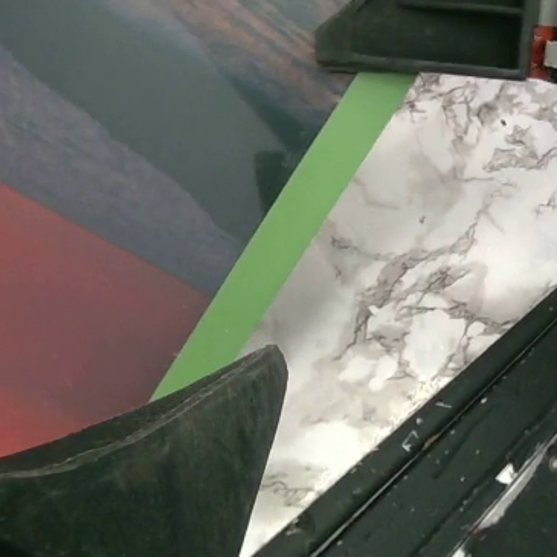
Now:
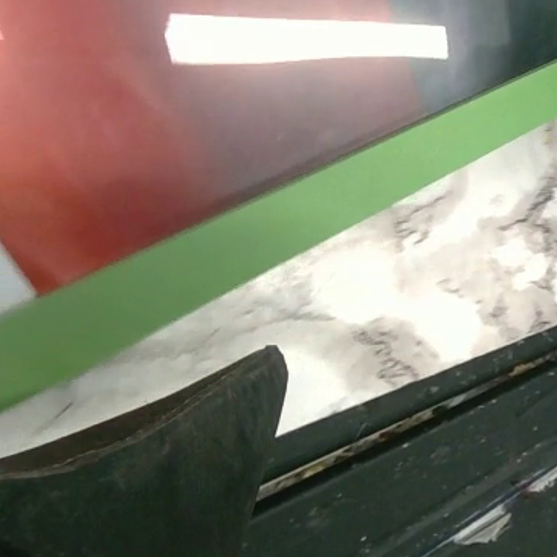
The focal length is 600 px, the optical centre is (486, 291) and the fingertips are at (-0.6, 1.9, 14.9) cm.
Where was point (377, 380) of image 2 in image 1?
[287, 508]
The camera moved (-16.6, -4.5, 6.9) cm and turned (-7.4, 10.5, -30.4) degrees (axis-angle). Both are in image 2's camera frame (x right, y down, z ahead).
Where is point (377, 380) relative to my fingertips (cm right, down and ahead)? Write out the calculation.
In image 1: (287, 508)
Lens distortion: small
Without the rotation = (287, 508) rotated by (7.4, -10.5, 30.4) degrees = (96, 276)
Parallax in x = 96 - 377 = -281 px
Pixels from centre = 96 - 486 = -390 px
Depth = (focal length * move right - pixels from centre * move ahead) / parallax = (600 * (-16.6) - (-390) * 6.9) / (-281) = (-9960 - (-2691)) / (-281) = -7269 / (-281) = 25.9 cm
Right of the camera = (x - centre x) * depth / focal length = (377 - 486) * 25.9 / 600 = -4.7 cm
Down from the camera = (y - centre y) * depth / focal length = (380 - 291) * 25.9 / 600 = 3.8 cm
From the fingertips = (right, down, depth) - fingertips = (-4.7, 3.8, 25.9) - (-0.6, 1.9, 14.9) = (-4.1, 1.9, 11.0) cm
Would the fingertips close on that exact spot? no
